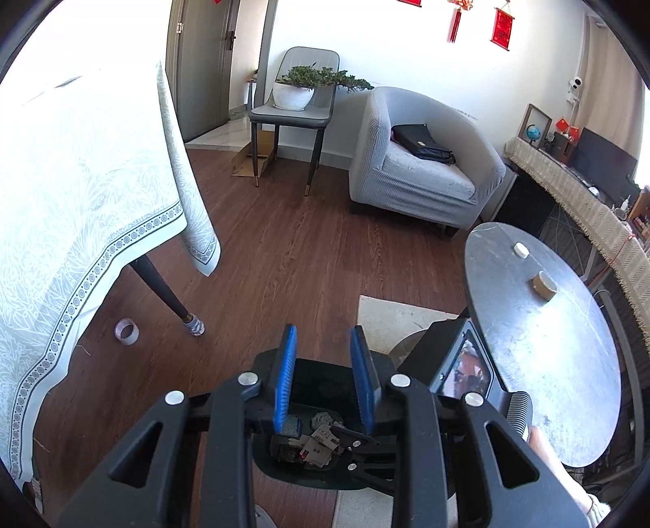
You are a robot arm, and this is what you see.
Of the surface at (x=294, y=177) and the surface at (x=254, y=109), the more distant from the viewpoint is the surface at (x=294, y=177).
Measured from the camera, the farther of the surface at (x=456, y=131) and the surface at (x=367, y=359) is the surface at (x=456, y=131).
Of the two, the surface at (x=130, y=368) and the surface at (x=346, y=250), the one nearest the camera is the surface at (x=130, y=368).
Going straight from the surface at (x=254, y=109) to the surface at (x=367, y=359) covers 134.9 cm.
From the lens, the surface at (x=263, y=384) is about 8.2 cm away.
